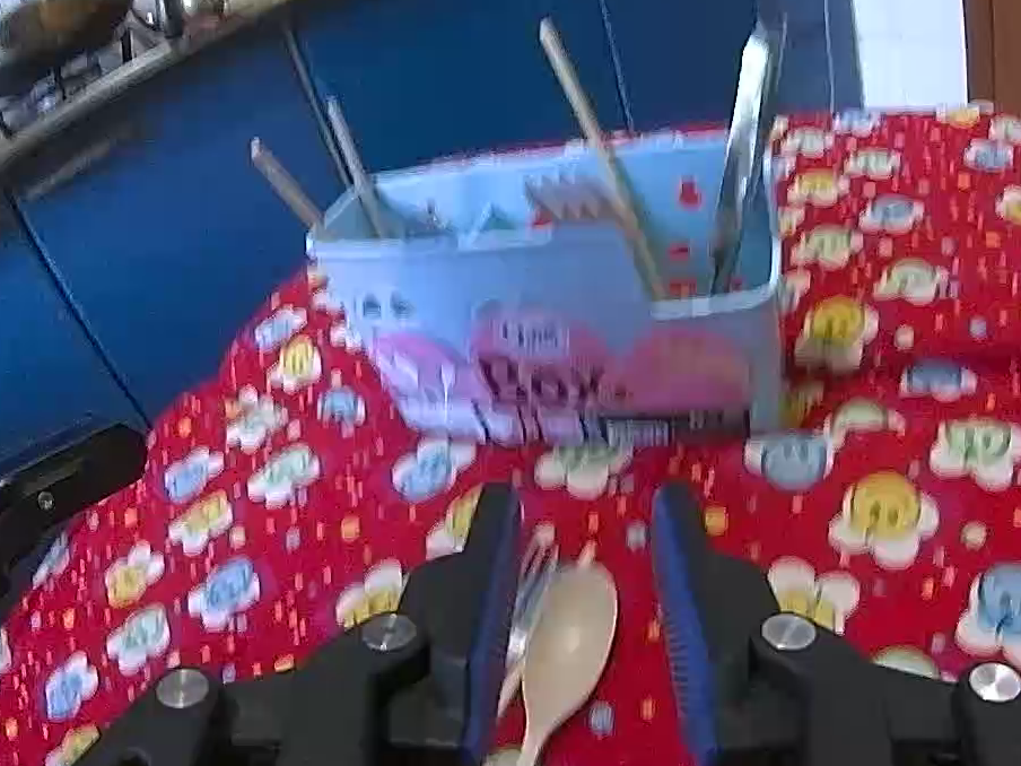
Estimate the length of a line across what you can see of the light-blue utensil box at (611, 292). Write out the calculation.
Actual size ≈ 18.8 cm
Edge pixels: (346, 316), (779, 277)
Size in pixels = √((779 − 346)² + (316 − 277)²) = 435 px
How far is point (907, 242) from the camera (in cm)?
35.2
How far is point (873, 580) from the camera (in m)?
0.21
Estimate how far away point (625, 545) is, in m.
0.25
